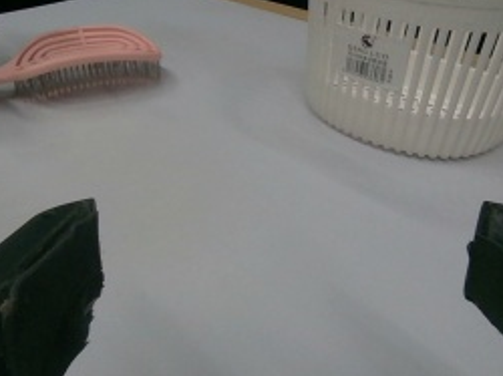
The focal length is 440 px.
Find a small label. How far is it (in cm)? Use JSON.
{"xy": [371, 57], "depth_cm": 25.6}
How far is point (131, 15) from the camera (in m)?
0.53
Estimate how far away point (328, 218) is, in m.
0.24
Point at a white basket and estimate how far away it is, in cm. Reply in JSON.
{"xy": [435, 31], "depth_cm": 22.9}
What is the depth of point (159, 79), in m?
0.38
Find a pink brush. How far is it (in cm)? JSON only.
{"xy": [77, 59], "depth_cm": 33.7}
